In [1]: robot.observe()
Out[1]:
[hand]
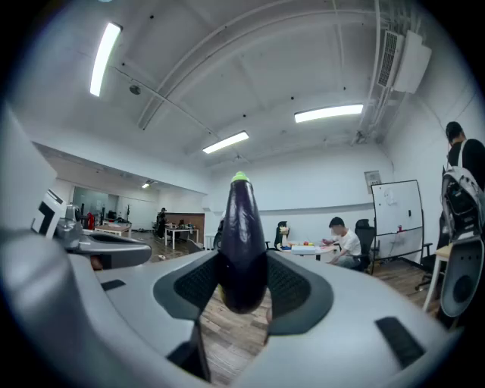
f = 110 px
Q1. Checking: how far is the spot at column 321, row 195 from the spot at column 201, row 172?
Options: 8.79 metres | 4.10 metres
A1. 4.10 metres

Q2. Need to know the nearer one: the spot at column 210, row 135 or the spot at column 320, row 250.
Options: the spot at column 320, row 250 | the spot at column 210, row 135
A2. the spot at column 320, row 250

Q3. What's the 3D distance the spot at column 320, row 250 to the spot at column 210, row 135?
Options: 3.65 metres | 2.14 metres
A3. 3.65 metres

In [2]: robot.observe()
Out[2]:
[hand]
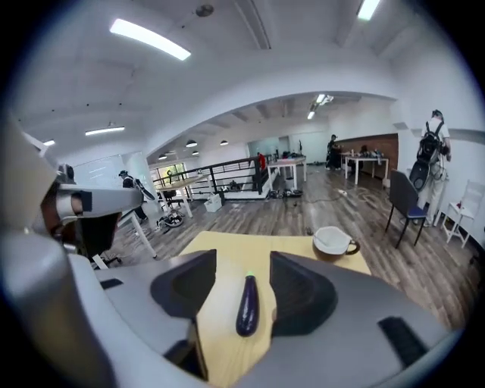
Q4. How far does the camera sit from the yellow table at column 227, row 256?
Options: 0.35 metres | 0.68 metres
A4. 0.35 metres

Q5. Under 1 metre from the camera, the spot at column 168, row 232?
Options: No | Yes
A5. No

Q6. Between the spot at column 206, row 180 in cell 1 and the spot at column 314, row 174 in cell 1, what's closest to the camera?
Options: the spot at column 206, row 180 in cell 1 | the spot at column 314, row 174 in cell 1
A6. the spot at column 314, row 174 in cell 1

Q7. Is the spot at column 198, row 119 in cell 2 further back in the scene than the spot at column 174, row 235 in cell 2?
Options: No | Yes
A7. Yes

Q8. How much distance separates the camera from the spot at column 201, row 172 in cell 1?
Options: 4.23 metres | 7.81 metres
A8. 4.23 metres

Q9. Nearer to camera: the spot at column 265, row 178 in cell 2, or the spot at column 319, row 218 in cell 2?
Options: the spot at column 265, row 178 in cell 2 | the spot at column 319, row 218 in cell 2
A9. the spot at column 319, row 218 in cell 2

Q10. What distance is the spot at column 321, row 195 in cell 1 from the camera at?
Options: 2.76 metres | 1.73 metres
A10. 2.76 metres

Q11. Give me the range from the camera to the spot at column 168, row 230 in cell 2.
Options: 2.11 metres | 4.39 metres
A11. 2.11 metres

